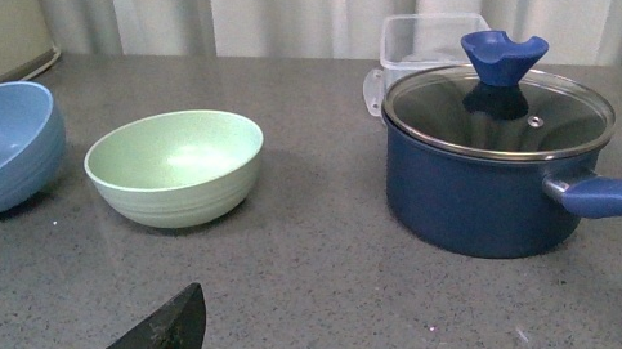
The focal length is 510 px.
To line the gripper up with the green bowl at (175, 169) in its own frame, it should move 0.176 m left and 0.148 m down.
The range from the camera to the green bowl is 0.455 m.
